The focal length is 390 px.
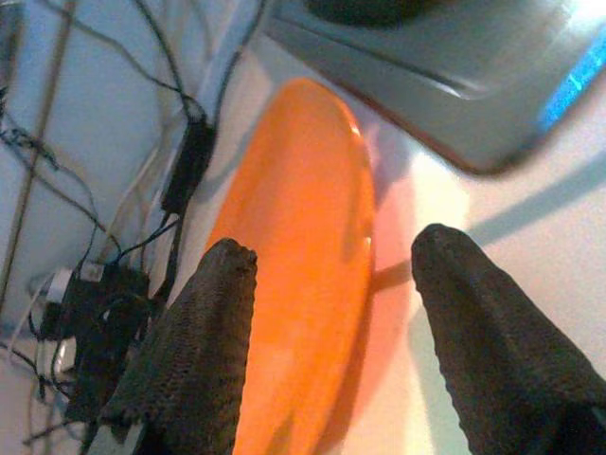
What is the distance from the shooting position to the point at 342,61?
231 millimetres

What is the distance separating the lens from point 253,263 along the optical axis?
3.84 inches

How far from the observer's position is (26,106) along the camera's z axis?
0.449 meters

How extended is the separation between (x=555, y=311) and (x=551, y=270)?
10 mm

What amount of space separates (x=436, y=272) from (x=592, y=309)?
0.036 metres

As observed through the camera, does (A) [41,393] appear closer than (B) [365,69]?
No

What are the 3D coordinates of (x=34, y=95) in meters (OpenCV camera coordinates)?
(-0.324, -0.166, 0.446)

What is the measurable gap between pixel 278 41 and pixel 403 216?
0.288 meters

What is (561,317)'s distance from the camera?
0.091 m

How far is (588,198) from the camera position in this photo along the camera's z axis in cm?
9.4

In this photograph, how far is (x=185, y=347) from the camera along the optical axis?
6.5cm

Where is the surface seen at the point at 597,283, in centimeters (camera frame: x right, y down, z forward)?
(6.7, 1.1, 8.7)

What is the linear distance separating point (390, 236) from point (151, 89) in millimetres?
440

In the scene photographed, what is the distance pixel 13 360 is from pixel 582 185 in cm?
77.5

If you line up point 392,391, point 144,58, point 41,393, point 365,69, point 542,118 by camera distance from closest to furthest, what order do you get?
1. point 542,118
2. point 392,391
3. point 365,69
4. point 144,58
5. point 41,393

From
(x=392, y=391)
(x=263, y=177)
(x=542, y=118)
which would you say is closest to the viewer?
(x=542, y=118)

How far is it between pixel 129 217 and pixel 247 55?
296 mm

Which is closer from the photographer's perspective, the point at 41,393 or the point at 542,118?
the point at 542,118

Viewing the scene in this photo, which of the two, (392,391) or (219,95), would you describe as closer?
(392,391)

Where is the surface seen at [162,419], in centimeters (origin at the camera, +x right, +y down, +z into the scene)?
(-2.1, 2.7, 5.5)

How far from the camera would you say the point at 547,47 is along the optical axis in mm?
111

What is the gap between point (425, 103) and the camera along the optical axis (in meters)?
0.149

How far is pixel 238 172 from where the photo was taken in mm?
306
